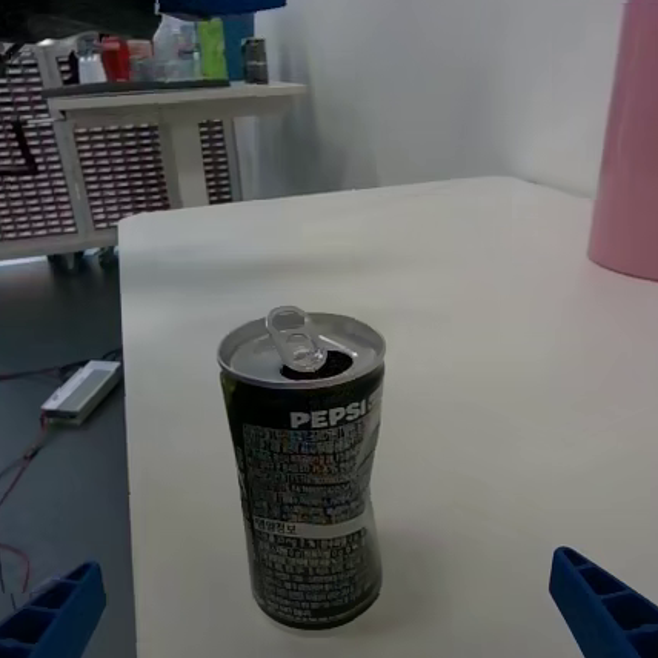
**Is the can more than 0.08 metres in width?
[1] Yes
[2] No**
2

**Guess the length of the can.
[1] 0.033 metres
[2] 0.060 metres
[3] 0.112 metres**
3

